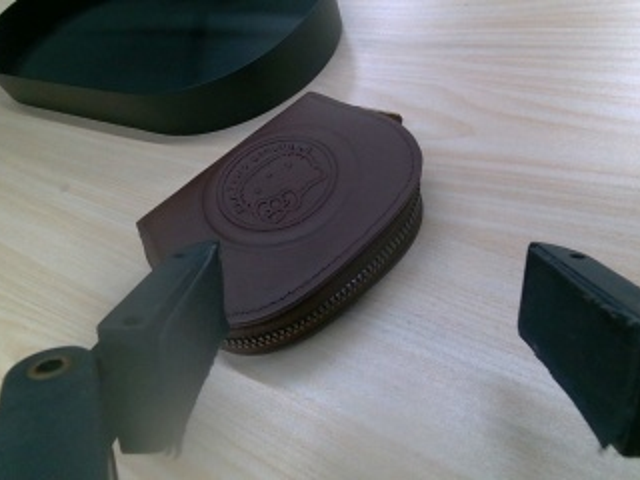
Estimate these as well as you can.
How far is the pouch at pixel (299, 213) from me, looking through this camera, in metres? Approx. 0.16 m.
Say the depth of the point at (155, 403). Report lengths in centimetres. Approx. 7 cm.
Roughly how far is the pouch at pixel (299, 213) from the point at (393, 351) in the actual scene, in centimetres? Approx. 6 cm.
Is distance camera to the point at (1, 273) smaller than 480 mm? Yes.
